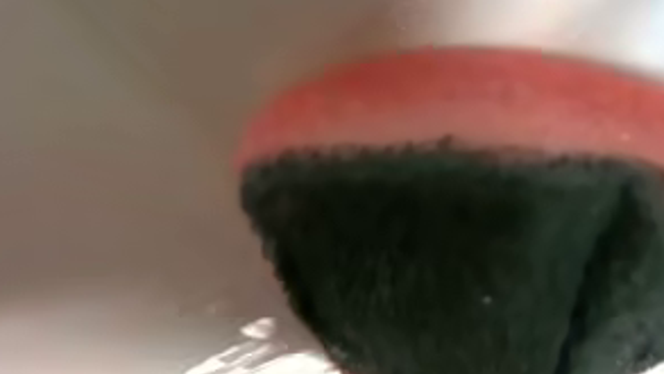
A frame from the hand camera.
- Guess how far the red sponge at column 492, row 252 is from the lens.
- 6.6 cm
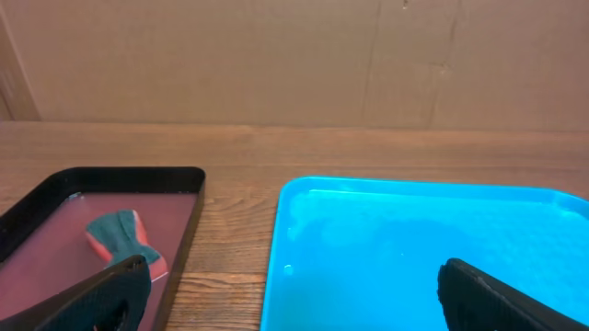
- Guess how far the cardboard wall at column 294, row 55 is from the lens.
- 55.0 cm
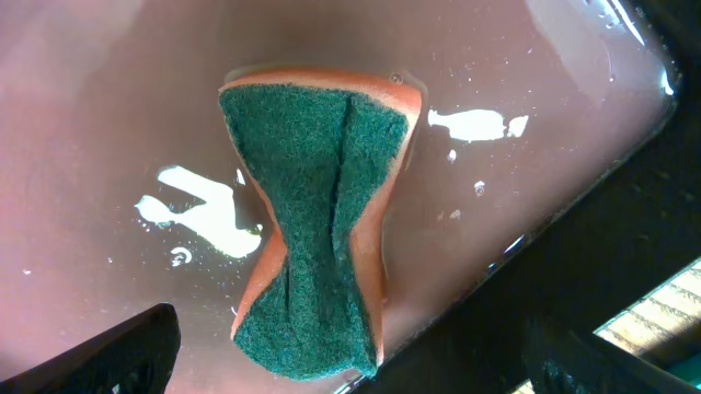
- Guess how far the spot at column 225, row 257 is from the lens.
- 12.9 cm
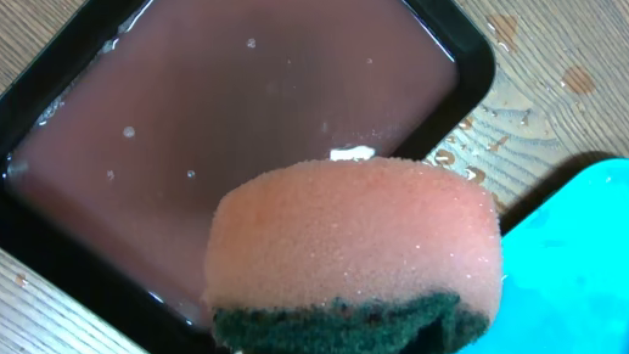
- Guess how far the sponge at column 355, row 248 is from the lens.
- 6.6 cm
